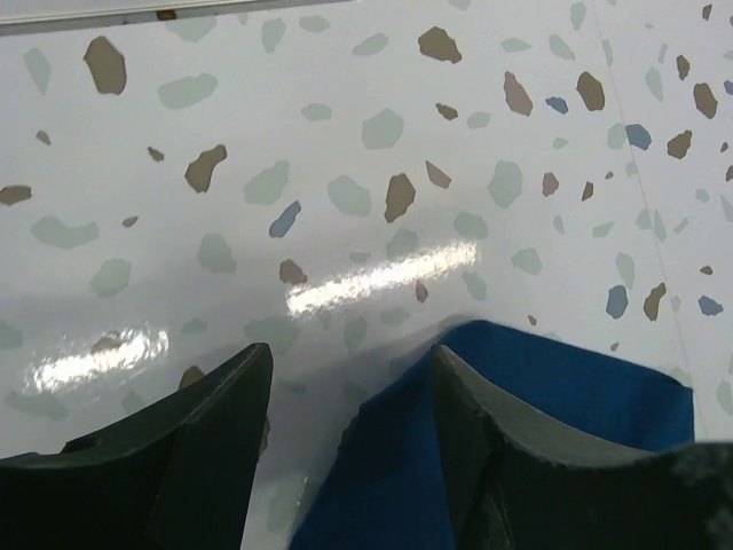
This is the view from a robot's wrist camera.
Identify the one closer to the camera: the point at (665, 112) or the point at (434, 52). Tell me briefly.
The point at (434, 52) is closer to the camera.

How far into the scene is the point at (614, 85), counting from the camera? Tell me briefly.
Depth: 21.2 cm.

From the camera's point of view, which is nearer: the point at (230, 484) or the point at (454, 227)? Tell me briefly.
Going with the point at (230, 484).

What's the depth of the point at (352, 79) in this frame? Tell me briefly.
Estimated at 17.7 cm.

